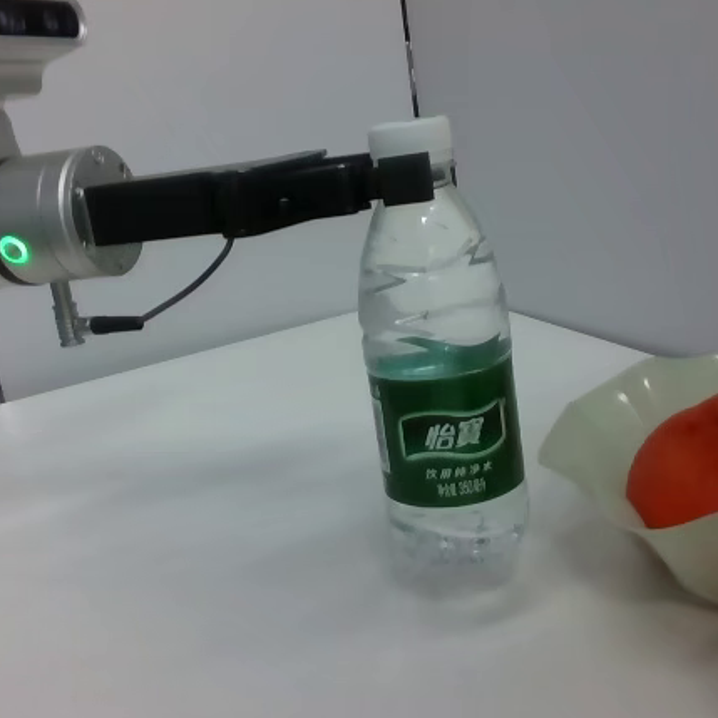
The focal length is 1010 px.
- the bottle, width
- about 2.2 inches
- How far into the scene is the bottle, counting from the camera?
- about 15.2 inches
